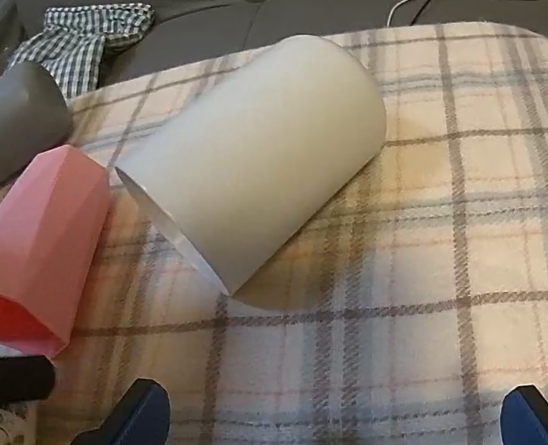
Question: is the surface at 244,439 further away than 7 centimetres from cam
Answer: yes

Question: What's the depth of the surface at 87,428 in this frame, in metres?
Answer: 0.179 metres

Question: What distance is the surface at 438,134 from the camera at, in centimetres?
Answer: 21.8 centimetres

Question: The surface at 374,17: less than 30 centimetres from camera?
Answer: no

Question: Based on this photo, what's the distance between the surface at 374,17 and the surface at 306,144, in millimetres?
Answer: 585 millimetres

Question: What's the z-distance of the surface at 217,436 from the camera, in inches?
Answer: 6.4 inches

